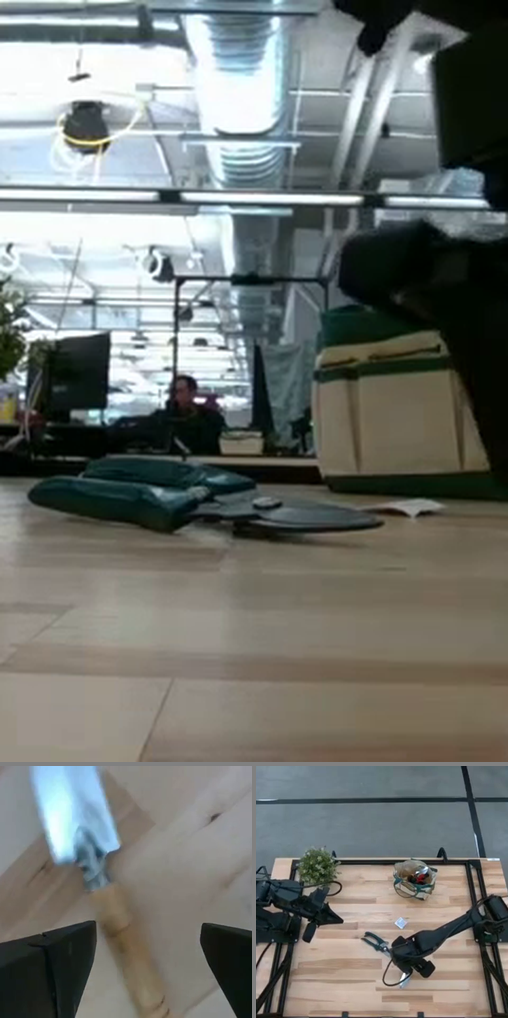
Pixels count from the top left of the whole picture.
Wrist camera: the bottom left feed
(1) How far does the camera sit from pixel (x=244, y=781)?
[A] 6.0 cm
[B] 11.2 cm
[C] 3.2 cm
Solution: B
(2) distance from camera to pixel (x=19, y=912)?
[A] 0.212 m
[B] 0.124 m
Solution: B
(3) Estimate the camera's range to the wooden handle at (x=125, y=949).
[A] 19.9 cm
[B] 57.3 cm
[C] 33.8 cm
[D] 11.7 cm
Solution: D
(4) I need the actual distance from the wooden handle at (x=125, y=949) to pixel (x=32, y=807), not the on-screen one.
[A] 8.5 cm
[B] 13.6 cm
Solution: A
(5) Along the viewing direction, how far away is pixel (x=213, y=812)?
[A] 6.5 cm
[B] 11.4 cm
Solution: B
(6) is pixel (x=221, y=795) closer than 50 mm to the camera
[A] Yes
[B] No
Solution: B
